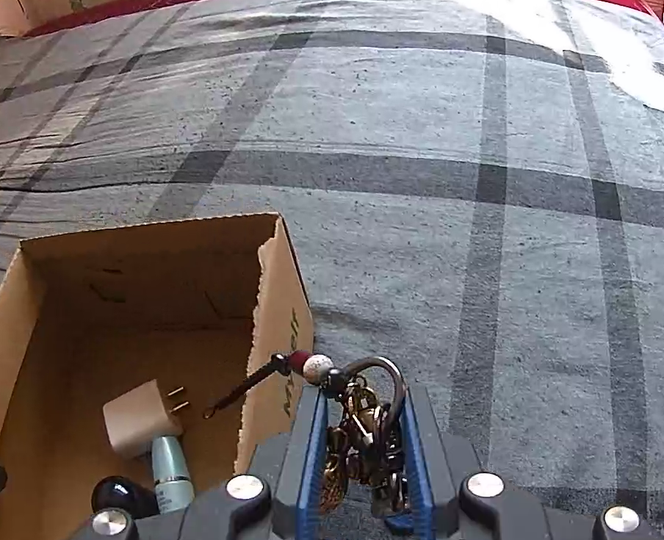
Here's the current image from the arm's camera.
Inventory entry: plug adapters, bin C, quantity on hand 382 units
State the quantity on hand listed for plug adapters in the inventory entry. The entry lists 382 units on hand.
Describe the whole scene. An open cardboard box sits at the left on a grey fabric with dark crossing stripes, holding a pale plug adapter, a mint-coloured bottle and a shiny black rounded object. At the bottom, a gripper with blue-lined jaws grasps a cluster of bronze-toned metal pieces with a dark beaded cord attached. Bright light falls on the fabric at the upper right.
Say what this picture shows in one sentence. A gripper holds a bunch of metal trinkets with a beaded cord beside an open cardboard box containing a few small items, on a grey checked fabric.
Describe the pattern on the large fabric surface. It is grey with darker grey stripes that cross to form a large check.
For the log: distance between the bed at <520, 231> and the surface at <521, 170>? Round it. 0.08 m
